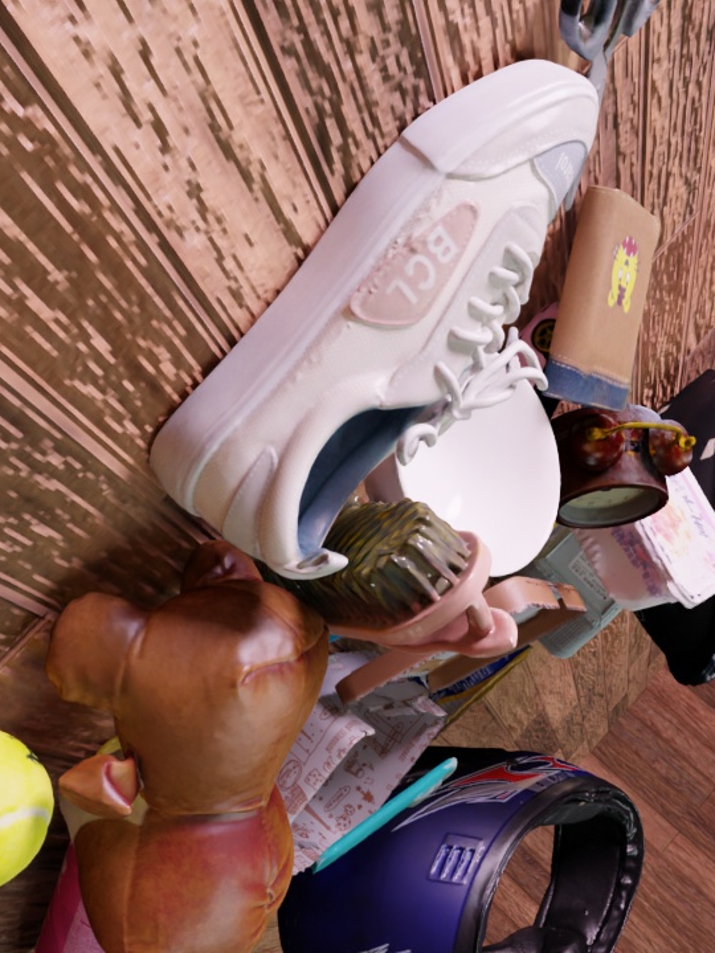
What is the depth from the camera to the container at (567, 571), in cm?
99.3
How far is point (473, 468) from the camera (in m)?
0.592
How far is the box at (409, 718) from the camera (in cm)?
79.1
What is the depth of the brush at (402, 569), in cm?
53.7
